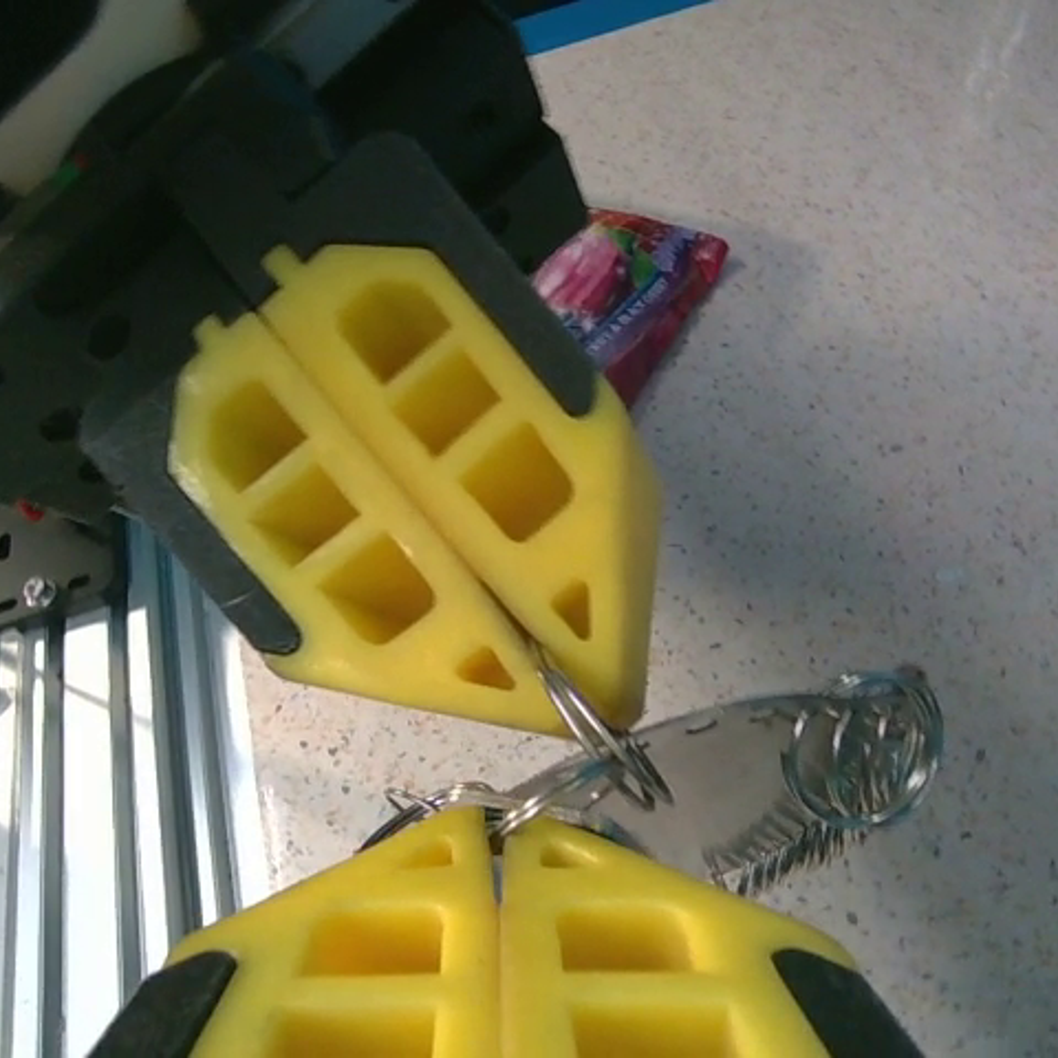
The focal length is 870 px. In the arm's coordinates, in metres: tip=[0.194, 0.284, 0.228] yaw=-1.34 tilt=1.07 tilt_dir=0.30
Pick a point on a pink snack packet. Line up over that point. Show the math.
Pink snack packet: at (629, 276)
Going straight down, the gripper lands at: (590, 1038)
Error right in the image ~ 0.042 m
Error up in the image ~ 0.313 m
Image right, in the arm's axes = (cos(yaw), sin(yaw)) = (cos(-1.34), sin(-1.34)) = (0.229, -0.973)
Image up, in the arm's axes = (-sin(yaw), cos(yaw)) = (0.973, 0.229)
Move = error right * image right + error up * image up = 0.042 * (0.229, -0.973) + 0.313 * (0.973, 0.229) = (0.314, 0.031) m
Target = tip + move = (0.194, 0.284) + (0.314, 0.031) = (0.508, 0.315) m
Length of the move = sqrt(0.314**2 + 0.031**2) = 0.316 m
Lined up before the move (within 0.02 m)? 0.316 >= 0.02, so no
